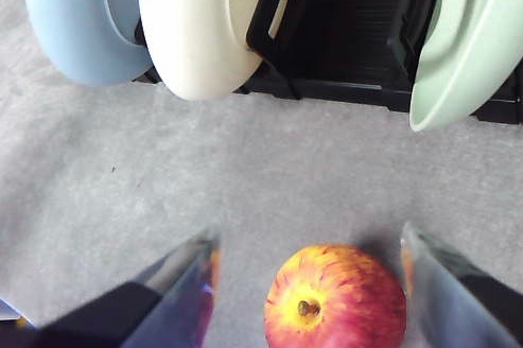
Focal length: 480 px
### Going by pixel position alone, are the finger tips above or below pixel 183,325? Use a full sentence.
The finger tips appear above pixel 183,325 in the image.

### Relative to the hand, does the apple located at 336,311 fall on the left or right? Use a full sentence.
The apple located at 336,311 is positioned to the gripper's right.

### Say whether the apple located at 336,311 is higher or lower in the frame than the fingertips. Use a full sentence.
In the frame, the apple located at 336,311 appears lower than the fingertips.

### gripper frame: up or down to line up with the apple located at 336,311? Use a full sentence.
In the tool frame, the vertical direction toward the apple located at 336,311 is down.

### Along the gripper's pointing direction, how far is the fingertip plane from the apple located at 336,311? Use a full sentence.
Counting only the direction the gripper points, the apple located at 336,311 is ahead of the jaw tips by 7.1 cm.

